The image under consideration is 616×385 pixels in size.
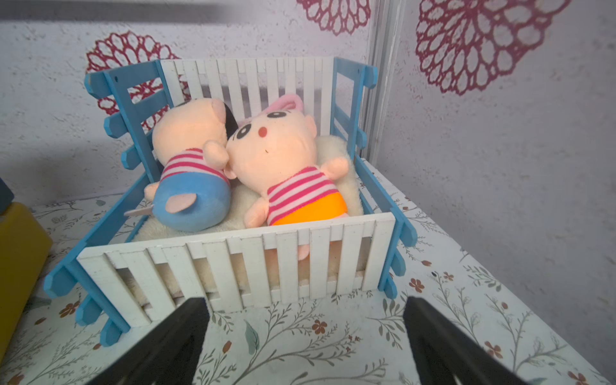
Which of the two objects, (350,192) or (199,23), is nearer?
(350,192)

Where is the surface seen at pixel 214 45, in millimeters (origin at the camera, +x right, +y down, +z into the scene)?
(-169, -247, 399)

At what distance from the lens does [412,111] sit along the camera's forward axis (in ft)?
1.340

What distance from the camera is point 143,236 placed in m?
0.245

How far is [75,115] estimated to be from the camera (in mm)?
388

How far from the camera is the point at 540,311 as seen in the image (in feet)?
0.836

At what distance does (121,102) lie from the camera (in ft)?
0.778

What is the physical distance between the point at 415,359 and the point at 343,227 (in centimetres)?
11.2

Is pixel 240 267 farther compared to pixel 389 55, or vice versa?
pixel 389 55

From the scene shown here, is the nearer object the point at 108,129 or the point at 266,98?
the point at 108,129

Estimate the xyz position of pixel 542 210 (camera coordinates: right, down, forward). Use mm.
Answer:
(264, 23, 239)

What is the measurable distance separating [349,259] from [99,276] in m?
0.223

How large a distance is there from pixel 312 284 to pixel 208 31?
16.99 inches

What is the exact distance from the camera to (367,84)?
252 millimetres

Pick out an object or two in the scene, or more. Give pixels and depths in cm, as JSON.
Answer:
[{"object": "white-and-blue slatted toy crib", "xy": [233, 243], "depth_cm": 19.0}]

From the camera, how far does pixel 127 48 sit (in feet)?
1.201

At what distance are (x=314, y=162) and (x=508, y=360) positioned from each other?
0.262 meters

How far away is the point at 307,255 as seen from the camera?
0.214 m
